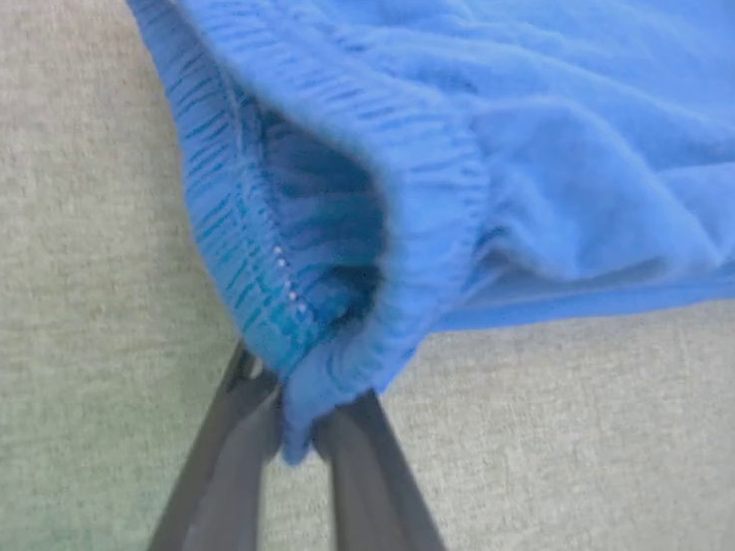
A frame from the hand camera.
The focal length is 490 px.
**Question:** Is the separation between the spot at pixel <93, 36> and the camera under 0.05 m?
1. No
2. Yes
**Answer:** 1. No

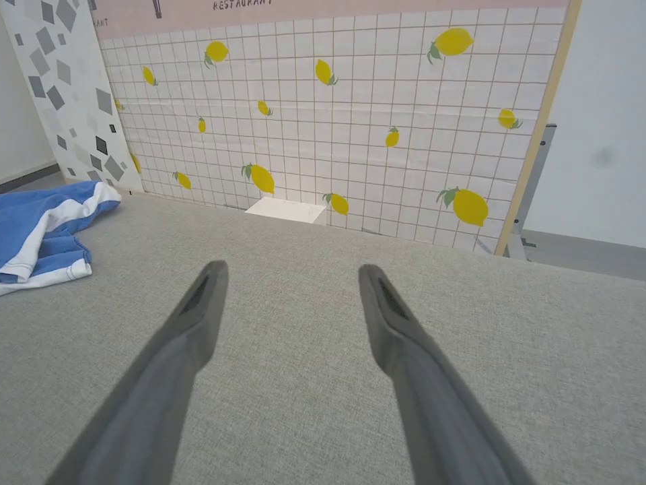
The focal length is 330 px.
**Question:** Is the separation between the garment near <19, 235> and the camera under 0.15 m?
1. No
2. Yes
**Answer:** 1. No

